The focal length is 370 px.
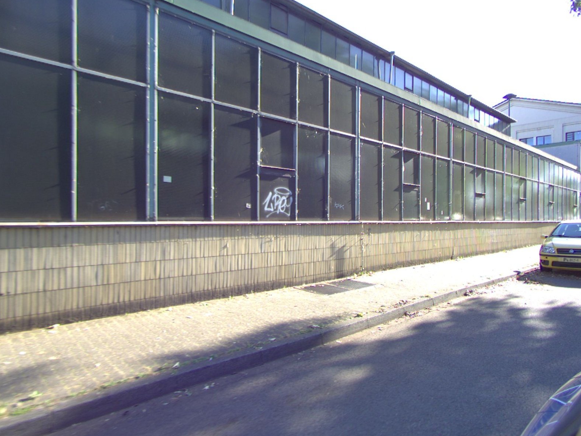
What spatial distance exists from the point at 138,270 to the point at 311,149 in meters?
4.18

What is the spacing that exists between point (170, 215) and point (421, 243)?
24.8 ft

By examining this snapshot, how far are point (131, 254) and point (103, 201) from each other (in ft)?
2.58

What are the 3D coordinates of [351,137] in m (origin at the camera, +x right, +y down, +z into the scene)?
(1.39, -1.78, 8.49)

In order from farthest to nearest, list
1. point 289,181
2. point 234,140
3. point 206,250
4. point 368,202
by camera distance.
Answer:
1. point 368,202
2. point 289,181
3. point 234,140
4. point 206,250

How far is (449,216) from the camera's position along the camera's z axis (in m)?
12.0

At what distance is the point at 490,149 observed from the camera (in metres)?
14.4

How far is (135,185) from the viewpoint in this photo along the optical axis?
509 centimetres

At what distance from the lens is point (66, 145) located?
14.8 feet

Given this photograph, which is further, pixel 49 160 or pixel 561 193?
pixel 561 193

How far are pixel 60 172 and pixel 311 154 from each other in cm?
464

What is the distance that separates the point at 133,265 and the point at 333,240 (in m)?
4.29

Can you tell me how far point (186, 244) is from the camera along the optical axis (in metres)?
5.55

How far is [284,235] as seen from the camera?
700 cm

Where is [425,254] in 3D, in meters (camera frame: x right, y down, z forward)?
(3.84, 1.01, 10.74)

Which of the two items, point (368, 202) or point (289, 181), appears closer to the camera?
point (289, 181)

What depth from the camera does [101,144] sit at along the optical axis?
15.7 feet

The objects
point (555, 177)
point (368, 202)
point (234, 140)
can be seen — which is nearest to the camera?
point (234, 140)

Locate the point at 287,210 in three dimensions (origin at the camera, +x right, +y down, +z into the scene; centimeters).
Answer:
(-6, -15, 716)

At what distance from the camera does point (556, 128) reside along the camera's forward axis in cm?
3974

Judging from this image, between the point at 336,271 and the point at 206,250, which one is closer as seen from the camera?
the point at 206,250

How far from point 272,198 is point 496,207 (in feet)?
38.1

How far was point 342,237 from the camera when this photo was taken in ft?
26.9
